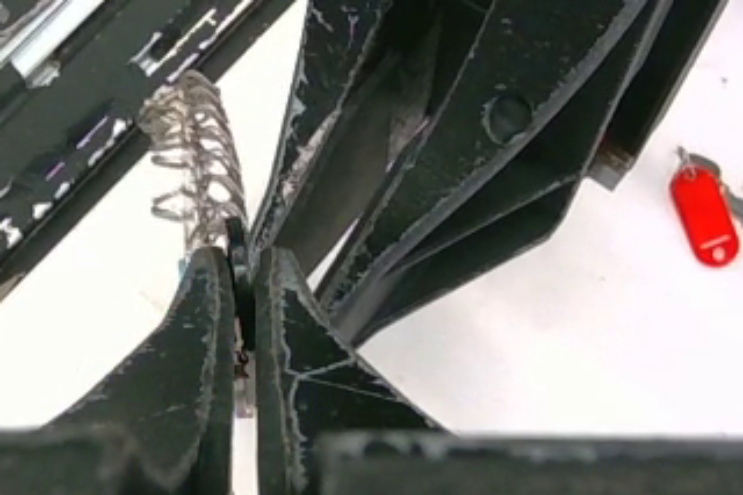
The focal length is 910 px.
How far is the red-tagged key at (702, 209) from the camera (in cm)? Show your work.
True size ≈ 5.0 cm
Edges: (685, 163), (724, 263)
Apparent size = √((724 - 685)² + (263 - 163)²) = 107 px
Distance = focal length · true size / apparent size = 910 · 5.0 / 107 = 42.5 cm
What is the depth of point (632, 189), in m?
0.425
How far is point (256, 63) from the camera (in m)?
0.416
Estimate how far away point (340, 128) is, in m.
0.178
